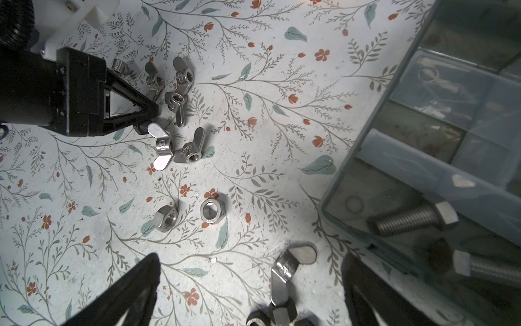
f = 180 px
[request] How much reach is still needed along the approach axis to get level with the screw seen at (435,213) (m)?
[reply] That'd be 0.042 m.
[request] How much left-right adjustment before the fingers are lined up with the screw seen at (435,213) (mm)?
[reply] That's 140 mm right.
